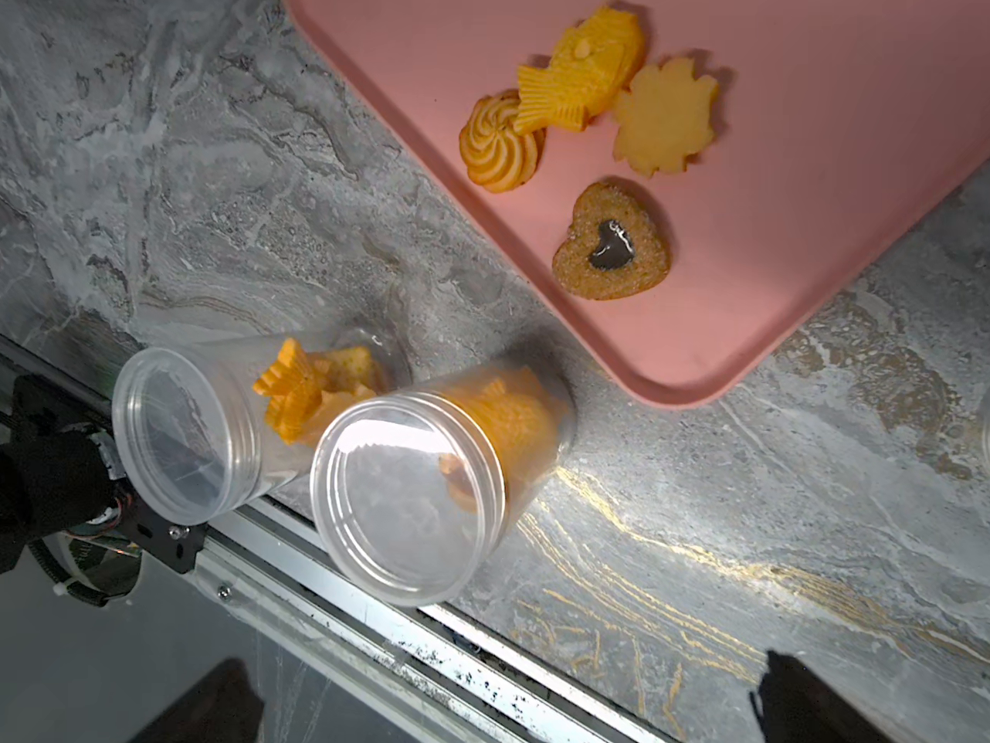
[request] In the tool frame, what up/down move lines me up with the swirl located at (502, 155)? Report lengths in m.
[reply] It's 0.073 m up in the gripper's frame.
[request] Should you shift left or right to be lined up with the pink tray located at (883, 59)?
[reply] It's right for the pink tray located at (883, 59).
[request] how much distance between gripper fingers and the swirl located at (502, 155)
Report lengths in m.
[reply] Looks like 0.215 m.
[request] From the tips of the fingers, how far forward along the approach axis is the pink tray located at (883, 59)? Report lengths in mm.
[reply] Close to 172 mm.
